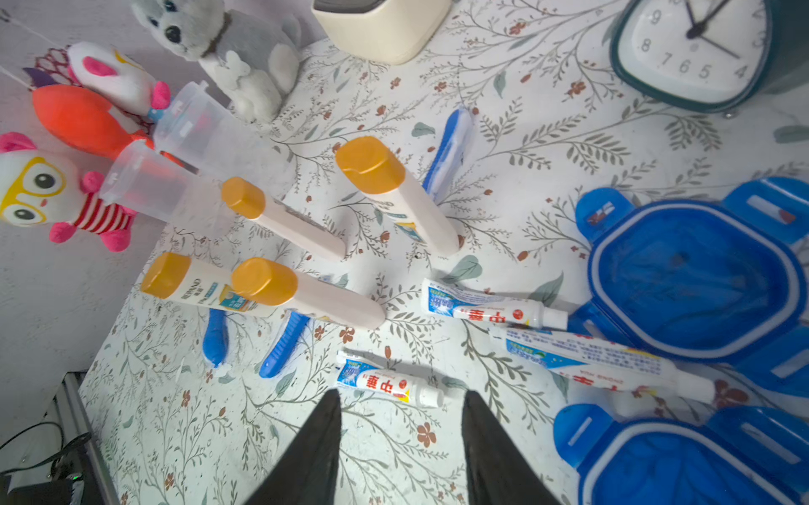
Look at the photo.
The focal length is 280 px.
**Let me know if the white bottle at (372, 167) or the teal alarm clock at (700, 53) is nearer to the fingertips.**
the white bottle

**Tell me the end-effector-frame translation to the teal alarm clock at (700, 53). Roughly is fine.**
17 centimeters to the right / 11 centimeters up / 13 centimeters forward

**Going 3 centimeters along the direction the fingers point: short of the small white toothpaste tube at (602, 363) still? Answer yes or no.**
yes

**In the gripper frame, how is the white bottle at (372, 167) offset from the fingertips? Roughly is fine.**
2 centimeters to the left / 6 centimeters up / 9 centimeters forward

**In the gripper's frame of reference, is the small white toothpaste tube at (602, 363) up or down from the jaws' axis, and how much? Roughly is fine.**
4 centimeters down

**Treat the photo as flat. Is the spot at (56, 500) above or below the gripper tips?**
below

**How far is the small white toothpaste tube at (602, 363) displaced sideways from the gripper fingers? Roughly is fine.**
11 centimeters to the right

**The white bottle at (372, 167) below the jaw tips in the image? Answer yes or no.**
no

